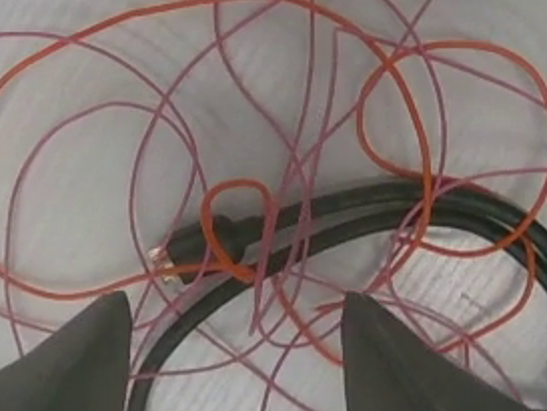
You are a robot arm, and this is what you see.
From where this photo was taken, how far away is the point at <513, 257>, in cm? Answer in a sentence. Answer: The range from the camera to the point at <513, 257> is 23.3 cm.
distance from camera to the point at <111, 83>, in cm? Answer in a sentence. Answer: The estimated depth of the point at <111, 83> from the camera is 22.7 cm.
What is the Euclidean distance between the point at <105, 265> and the point at <489, 269>, in cm? Answer in a sentence. Answer: The 3D distance between the point at <105, 265> and the point at <489, 269> comes to 11.5 cm.
Say the depth of the point at <261, 357>. Give it in cm. Answer in a sentence. Answer: The estimated depth of the point at <261, 357> from the camera is 24.0 cm.
From this vantage point, how far off is the point at <363, 97>, in cm? Answer in a sentence. Answer: The point at <363, 97> is at a depth of 22.5 cm.
